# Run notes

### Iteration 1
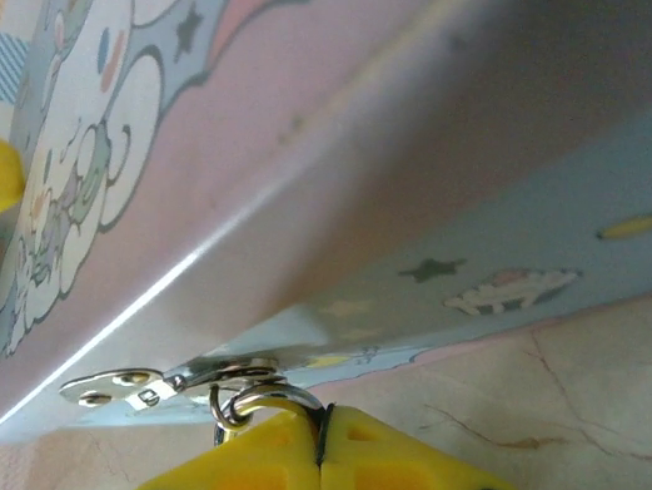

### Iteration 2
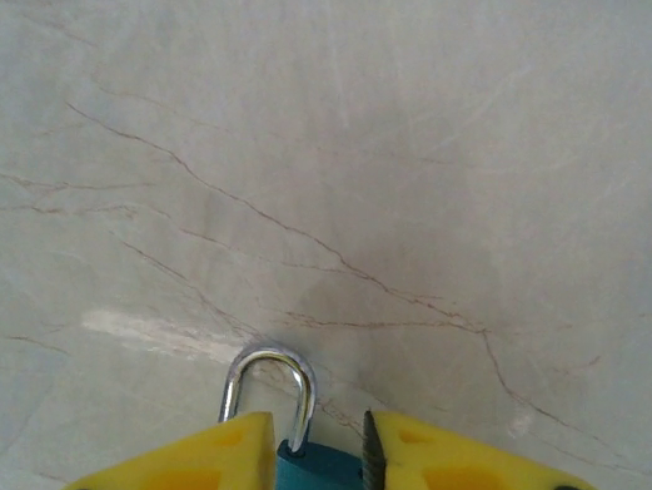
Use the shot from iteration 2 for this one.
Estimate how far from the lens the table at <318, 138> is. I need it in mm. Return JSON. {"answer_mm": 104}
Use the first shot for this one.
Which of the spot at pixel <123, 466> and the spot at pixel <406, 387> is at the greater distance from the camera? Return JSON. {"answer": "spot at pixel <123, 466>"}
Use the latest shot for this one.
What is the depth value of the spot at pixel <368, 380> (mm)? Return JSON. {"answer_mm": 112}
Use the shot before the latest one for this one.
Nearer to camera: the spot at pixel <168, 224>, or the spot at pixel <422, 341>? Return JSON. {"answer": "spot at pixel <168, 224>"}
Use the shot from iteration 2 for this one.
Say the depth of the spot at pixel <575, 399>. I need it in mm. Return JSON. {"answer_mm": 107}
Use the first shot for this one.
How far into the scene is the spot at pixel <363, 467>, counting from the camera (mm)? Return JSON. {"answer_mm": 71}
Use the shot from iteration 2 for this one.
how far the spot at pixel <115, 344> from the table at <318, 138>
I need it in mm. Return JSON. {"answer_mm": 70}
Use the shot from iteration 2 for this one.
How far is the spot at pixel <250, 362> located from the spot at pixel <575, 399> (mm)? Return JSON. {"answer_mm": 72}
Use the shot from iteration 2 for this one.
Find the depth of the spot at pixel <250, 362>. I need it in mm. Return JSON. {"answer_mm": 115}
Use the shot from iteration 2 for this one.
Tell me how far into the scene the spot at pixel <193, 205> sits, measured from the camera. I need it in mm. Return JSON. {"answer_mm": 110}
